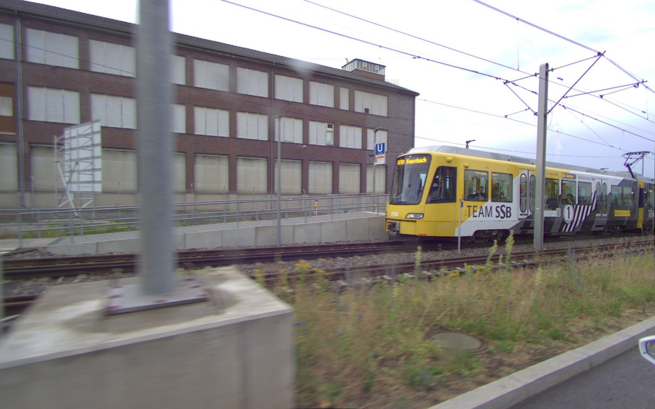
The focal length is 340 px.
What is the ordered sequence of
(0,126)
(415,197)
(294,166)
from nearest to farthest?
(415,197)
(0,126)
(294,166)

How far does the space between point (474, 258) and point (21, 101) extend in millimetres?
34187

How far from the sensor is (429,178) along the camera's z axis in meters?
12.1

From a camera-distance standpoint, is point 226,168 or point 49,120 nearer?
point 49,120

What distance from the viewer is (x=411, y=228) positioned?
1218 cm

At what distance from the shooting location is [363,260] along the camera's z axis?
31.9 ft

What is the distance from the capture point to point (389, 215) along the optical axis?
42.3ft

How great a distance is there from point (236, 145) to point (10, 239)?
84.4 ft

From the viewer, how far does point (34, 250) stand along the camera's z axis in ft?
29.2

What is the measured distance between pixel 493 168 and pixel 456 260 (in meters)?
5.89

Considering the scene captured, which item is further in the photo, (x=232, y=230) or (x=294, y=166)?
(x=294, y=166)

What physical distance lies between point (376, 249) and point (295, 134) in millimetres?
28361

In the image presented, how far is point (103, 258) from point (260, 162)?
28720 millimetres

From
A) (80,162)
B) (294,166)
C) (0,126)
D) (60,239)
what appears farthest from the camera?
(294,166)

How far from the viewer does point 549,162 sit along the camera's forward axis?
54.7ft

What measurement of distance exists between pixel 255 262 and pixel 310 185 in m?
30.4

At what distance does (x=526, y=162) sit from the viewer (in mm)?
15022

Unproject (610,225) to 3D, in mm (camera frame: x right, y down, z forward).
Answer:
(16927, 1053, 20266)

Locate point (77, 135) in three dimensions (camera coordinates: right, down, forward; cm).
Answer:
(-1132, -310, 1508)

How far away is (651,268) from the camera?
6.67 m

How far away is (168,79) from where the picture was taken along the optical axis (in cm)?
205

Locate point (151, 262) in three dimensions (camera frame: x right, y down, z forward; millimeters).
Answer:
(-4328, 1298, 8152)

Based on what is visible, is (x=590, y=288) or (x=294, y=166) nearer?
(x=590, y=288)
